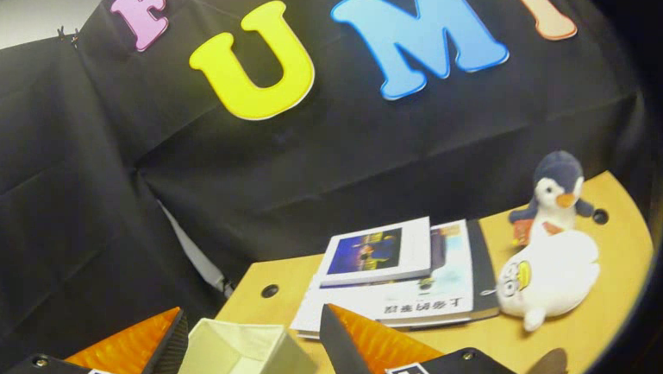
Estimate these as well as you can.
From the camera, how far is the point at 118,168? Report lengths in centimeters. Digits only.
88.9

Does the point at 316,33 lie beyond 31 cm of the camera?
yes

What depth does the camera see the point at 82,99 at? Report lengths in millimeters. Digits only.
790

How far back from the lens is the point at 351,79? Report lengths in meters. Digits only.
0.644

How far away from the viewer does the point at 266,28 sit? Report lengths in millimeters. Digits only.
611

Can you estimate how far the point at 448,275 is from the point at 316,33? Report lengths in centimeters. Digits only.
65.7

